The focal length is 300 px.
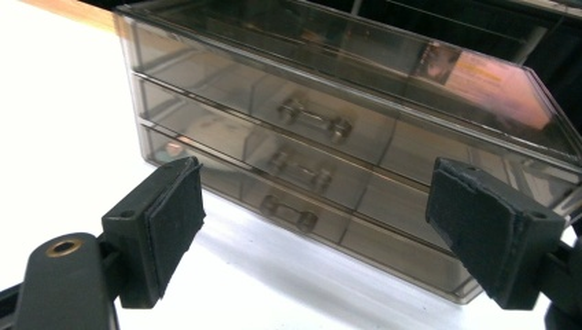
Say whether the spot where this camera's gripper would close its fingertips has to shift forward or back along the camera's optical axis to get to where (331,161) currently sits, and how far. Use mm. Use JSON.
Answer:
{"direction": "forward", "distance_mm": 43}

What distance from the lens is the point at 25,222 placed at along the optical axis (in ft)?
0.555

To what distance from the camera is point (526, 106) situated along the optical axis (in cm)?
17.1

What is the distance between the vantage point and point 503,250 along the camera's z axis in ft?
0.236

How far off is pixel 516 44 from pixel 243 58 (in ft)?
5.006

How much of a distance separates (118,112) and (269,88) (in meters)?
0.176

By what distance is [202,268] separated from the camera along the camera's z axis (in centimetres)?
16.7

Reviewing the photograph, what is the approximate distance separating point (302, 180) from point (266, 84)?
0.056m

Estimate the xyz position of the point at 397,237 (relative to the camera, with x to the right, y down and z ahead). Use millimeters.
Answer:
(60, 40, 166)

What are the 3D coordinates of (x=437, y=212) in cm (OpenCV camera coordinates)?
(4.9, 1.5, 9.8)

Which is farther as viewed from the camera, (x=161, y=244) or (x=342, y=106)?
(x=342, y=106)

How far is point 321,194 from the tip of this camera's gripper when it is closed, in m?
0.058

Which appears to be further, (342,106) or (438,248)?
(438,248)

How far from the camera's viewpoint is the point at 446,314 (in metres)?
0.173

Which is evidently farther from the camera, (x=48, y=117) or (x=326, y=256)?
(x=48, y=117)

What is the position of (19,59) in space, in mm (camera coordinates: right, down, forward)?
(-261, -103, 287)

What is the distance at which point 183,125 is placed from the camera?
0.184 metres

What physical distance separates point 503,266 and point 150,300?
0.279 ft

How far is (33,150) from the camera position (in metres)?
0.208

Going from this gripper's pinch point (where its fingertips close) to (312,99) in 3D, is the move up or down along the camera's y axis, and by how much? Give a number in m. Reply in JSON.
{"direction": "up", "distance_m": 0.039}

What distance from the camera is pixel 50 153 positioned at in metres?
0.209

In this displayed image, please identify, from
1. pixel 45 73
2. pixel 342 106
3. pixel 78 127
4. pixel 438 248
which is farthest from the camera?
pixel 45 73

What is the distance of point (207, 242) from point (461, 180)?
143mm

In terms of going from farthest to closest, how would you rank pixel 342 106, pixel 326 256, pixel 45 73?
1. pixel 45 73
2. pixel 326 256
3. pixel 342 106

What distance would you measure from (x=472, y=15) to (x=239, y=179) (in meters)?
1.446

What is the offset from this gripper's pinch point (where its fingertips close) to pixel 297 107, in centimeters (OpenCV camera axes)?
(-0.5, -3.6, 3.3)

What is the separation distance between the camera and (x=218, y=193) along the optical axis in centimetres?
20.5
